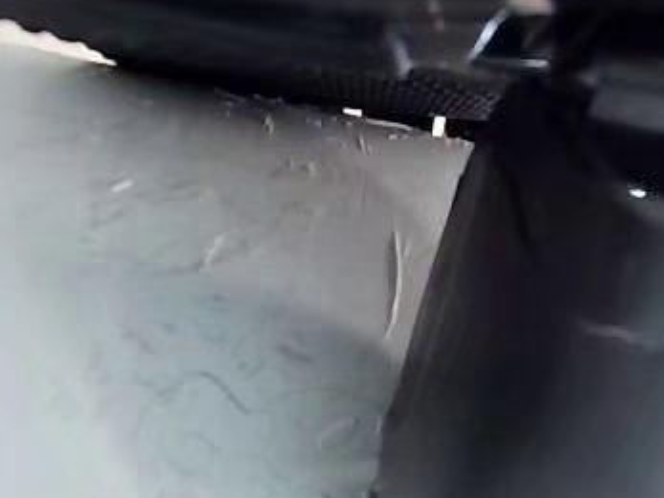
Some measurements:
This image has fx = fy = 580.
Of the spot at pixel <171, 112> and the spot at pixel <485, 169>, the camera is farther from the spot at pixel <171, 112>.
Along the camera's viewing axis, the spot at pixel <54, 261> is 8.3 cm out.
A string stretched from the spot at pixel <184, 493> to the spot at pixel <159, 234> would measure 3.9 cm.
